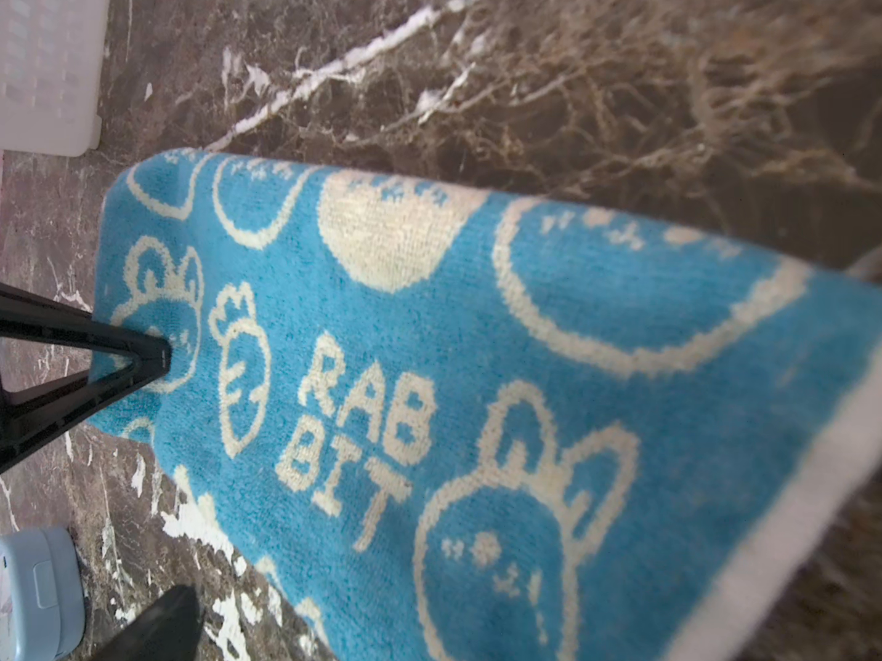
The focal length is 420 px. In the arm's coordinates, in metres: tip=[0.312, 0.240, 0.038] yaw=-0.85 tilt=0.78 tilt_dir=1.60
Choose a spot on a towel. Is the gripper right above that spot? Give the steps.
Towel: pixel (447, 396)
Where the gripper would land: (439, 571)
Gap right in the image ~ 0.003 m
Gap up in the image ~ 0.044 m
Image right, in the arm's axes = (cos(yaw), sin(yaw)) = (cos(-0.85), sin(-0.85)) = (0.660, -0.751)
Image up, in the arm's axes = (-sin(yaw), cos(yaw)) = (0.751, 0.660)
Move = gap right * image right + gap up * image up = 0.003 * (0.660, -0.751) + 0.044 * (0.751, 0.660) = (0.035, 0.027) m
New position = tip + move = (0.312, 0.240) + (0.035, 0.027) = (0.347, 0.267) m
Length of the move = sqrt(0.035**2 + 0.027**2) = 0.044 m
Lined up (within 0.02 m)? 0.044 >= 0.02, so no
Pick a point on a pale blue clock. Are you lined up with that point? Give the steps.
Pale blue clock: pixel (19, 608)
Where the gripper would land: (439, 571)
Gap right in the image ~ -0.307 m
Gap up in the image ~ -0.096 m
Image right, in the arm's axes = (cos(yaw), sin(yaw)) = (cos(-0.85), sin(-0.85)) = (0.660, -0.751)
Image up, in the arm's axes = (-sin(yaw), cos(yaw)) = (0.751, 0.660)
Move = gap right * image right + gap up * image up = -0.307 * (0.660, -0.751) + (-0.096) * (0.751, 0.660) = (-0.275, 0.167) m
New position = tip + move = (0.312, 0.240) + (-0.275, 0.167) = (0.037, 0.407) m
Length of the move = sqrt((-0.275)**2 + 0.167**2) = 0.322 m
Lined up (within 0.02 m)? 0.322 >= 0.02, so no
